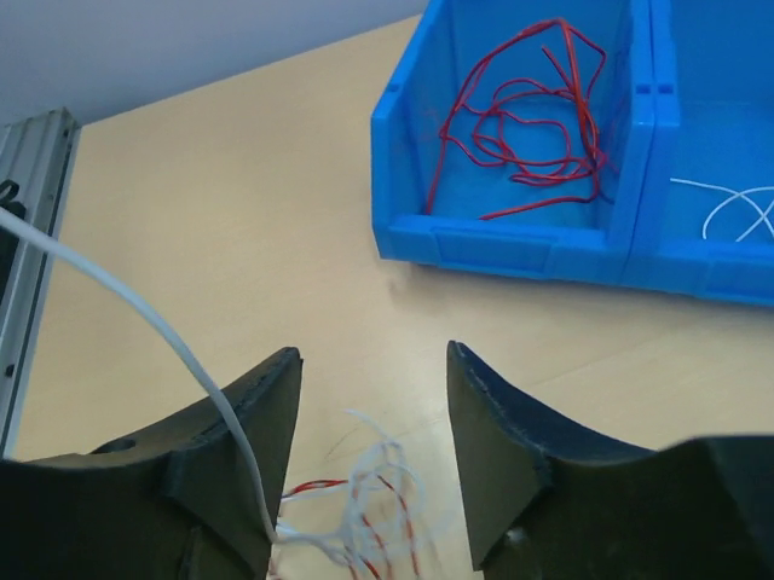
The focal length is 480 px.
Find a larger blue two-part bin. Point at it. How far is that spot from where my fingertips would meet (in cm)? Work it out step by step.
Where the fingertips would meet: at (372, 355), depth ≈ 14.9 cm
Larger blue two-part bin: at (569, 241), depth ≈ 27.1 cm
Forward = object depth - fingertip depth = 27.1 - 14.9 = 12.2 cm
Right of the fingertips ≈ 10.7 cm
Down from the fingertips ≈ -4.9 cm
Straight-line distance = √(forward² + right² + down²) = √(12.2² + 10.7² + (-4.9)²) = 17.0 cm
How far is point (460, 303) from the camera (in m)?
0.324
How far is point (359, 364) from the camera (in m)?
0.310
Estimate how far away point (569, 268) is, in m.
0.283
